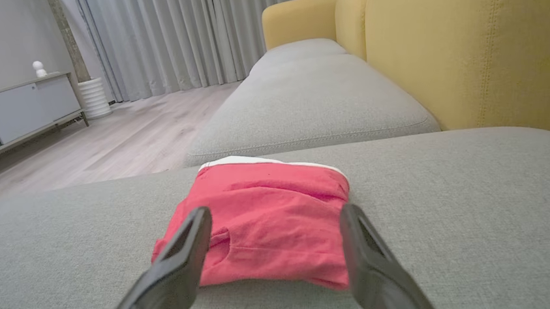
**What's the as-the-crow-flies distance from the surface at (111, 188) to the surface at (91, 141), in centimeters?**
approx. 229.9 centimeters

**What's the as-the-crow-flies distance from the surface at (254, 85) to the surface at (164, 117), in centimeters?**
approx. 180.9 centimeters

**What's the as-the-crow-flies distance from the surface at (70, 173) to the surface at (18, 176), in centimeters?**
approx. 45.4 centimeters

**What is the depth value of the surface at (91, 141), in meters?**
approx. 2.448 meters

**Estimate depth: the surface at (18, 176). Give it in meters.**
approx. 1.963 meters

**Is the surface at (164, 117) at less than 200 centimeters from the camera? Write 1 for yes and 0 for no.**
0

